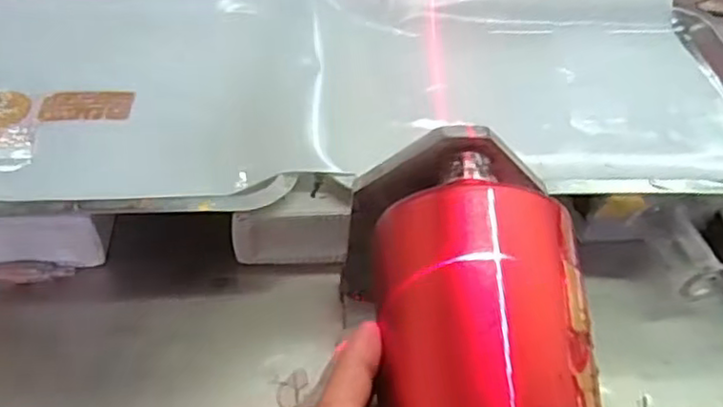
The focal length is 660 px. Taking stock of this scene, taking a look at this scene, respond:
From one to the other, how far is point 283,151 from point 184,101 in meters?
0.09

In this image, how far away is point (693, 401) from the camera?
0.38 m

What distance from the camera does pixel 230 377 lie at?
372mm

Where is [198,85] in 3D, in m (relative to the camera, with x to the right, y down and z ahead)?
(-0.115, -0.083, 0.448)

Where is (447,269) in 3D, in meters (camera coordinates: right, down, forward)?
(0.033, 0.025, 0.267)

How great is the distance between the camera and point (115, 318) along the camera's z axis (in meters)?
0.39

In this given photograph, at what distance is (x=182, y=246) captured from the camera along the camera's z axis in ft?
1.39

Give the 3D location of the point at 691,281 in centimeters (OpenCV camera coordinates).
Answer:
(18.5, 4.3, 39.8)

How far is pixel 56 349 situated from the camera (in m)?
0.37

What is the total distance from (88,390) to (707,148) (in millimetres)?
396

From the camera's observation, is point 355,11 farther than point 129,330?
Yes

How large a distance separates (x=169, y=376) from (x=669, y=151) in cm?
33.2

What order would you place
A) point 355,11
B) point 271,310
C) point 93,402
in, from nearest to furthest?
point 93,402, point 271,310, point 355,11

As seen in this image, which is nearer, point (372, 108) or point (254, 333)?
point (254, 333)

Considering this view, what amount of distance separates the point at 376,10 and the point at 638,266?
0.837 feet

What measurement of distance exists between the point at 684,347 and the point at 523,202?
197 mm

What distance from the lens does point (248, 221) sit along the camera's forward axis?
0.38 m

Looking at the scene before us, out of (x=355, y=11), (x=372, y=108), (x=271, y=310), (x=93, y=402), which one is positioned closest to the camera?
(x=93, y=402)

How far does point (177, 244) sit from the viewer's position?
424 millimetres

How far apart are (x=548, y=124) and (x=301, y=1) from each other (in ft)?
0.67

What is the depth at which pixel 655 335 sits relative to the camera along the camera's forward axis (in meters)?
0.41

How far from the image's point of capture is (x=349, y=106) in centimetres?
44.6

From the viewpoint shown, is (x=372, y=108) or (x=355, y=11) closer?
(x=372, y=108)
